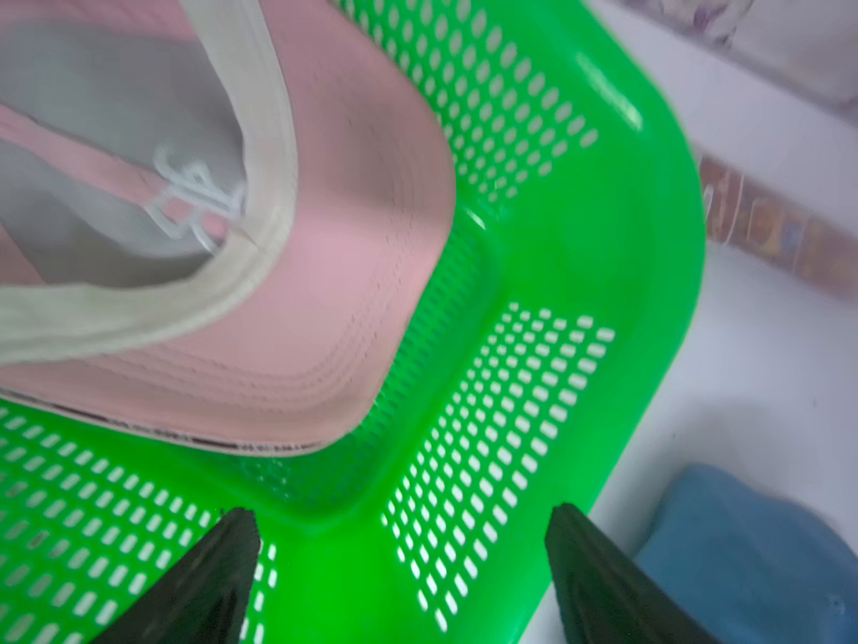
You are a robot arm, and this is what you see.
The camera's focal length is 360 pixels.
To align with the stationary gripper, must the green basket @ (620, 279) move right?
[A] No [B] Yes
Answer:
A
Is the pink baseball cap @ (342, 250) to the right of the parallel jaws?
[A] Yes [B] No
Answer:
B
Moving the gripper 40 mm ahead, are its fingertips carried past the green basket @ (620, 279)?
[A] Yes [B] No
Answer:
B
